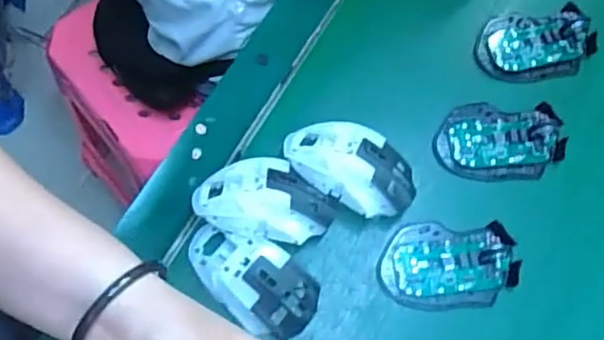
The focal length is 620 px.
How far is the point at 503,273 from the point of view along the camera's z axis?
524mm

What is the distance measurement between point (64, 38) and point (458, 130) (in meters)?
0.601

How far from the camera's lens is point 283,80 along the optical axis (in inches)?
23.16

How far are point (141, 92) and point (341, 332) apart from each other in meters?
0.495

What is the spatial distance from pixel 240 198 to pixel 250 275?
0.200 ft

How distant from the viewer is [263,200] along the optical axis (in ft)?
1.605

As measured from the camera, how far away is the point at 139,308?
0.301 metres

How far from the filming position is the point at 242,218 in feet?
1.603

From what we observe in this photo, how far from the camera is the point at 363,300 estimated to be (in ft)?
1.709

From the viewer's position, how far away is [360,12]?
0.632m

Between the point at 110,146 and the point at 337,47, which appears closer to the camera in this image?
the point at 337,47

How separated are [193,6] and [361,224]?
11.09 inches

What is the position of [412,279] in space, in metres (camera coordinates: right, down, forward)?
(0.093, 0.093, 0.524)

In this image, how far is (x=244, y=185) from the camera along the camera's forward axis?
0.503m

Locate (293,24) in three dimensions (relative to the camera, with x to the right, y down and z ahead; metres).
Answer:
(-0.008, -0.144, 0.618)

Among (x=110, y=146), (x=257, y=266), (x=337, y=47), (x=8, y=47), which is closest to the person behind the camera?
(x=257, y=266)

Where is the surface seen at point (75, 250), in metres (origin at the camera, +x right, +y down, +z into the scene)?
(-0.114, 0.041, 0.314)

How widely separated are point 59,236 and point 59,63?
2.168ft

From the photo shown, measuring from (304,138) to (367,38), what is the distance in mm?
155

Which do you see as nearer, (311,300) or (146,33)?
(311,300)

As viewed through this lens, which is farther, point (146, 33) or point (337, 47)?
point (146, 33)

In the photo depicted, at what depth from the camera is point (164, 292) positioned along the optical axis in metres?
0.313

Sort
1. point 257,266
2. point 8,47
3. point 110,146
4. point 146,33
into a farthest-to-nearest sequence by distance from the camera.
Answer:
point 8,47, point 110,146, point 146,33, point 257,266
